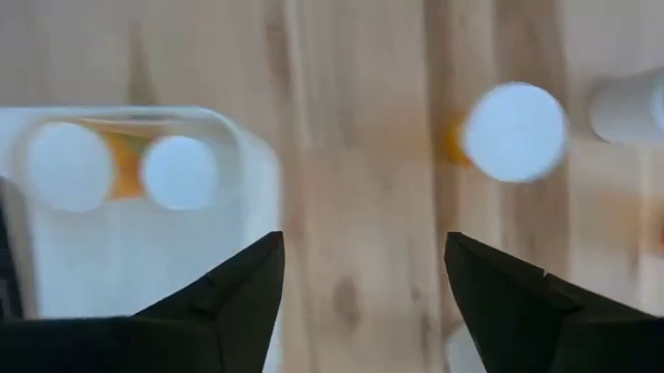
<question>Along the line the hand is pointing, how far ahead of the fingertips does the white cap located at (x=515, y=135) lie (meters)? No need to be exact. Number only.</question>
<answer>0.06</answer>
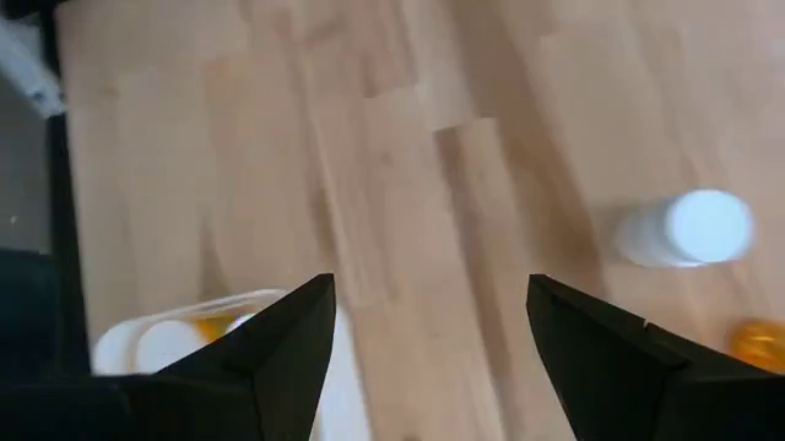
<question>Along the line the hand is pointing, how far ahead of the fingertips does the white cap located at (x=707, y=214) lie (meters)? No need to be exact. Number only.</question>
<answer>0.08</answer>
